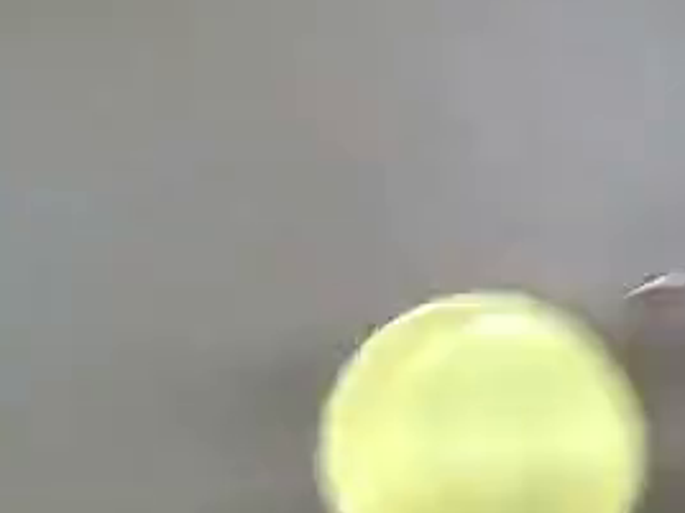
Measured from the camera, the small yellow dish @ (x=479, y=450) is 16 inches away.
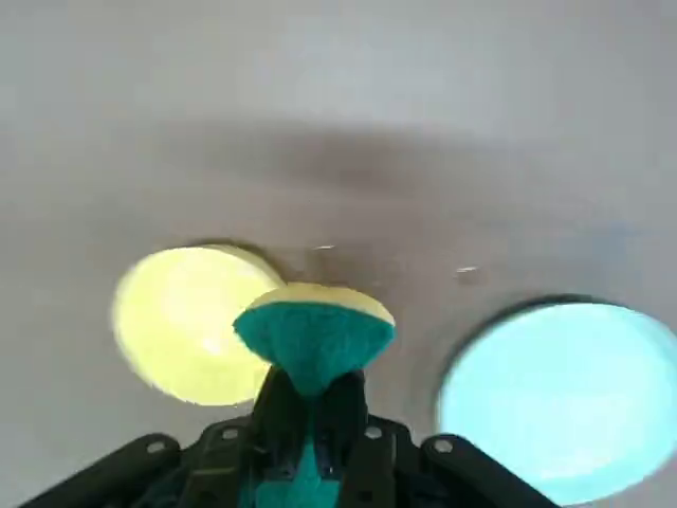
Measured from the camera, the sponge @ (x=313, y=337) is 5 inches away.
